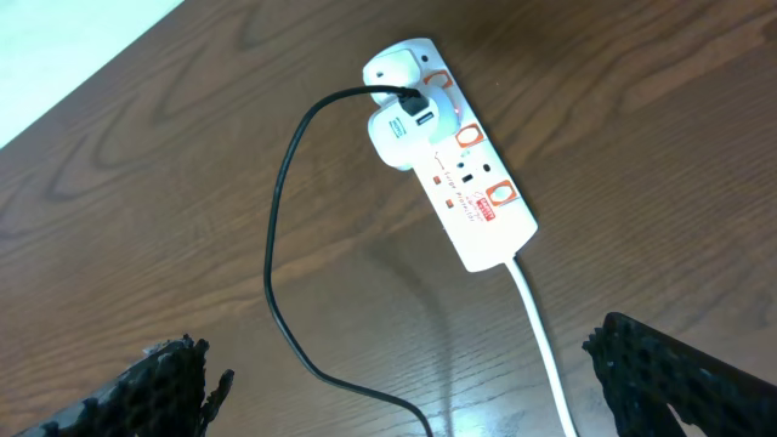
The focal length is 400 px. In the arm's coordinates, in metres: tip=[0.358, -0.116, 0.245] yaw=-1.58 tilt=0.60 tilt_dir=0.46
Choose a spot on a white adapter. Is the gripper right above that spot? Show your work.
White adapter: pixel (432, 141)
Where the gripper would land: (474, 286)
Offset right in the picture ≈ -0.024 m
Offset up in the picture ≈ 0.113 m
Picture right, in the arm's axes = (cos(yaw), sin(yaw)) = (cos(-1.58), sin(-1.58)) = (-0.009, -1.000)
Picture up, in the arm's axes = (-sin(yaw), cos(yaw)) = (1.000, -0.009)
Move = offset right × picture right + offset up × picture up = -0.024 × (-0.009, -1.000) + 0.113 × (1.000, -0.009) = (0.113, 0.023) m
Target = tip + move = (0.358, -0.116) + (0.113, 0.023) = (0.471, -0.093) m
Length of the move = √(0.113² + 0.023²) = 0.115 m
Lined up (within 0.02 m)? 0.115 ≥ 0.02, so no
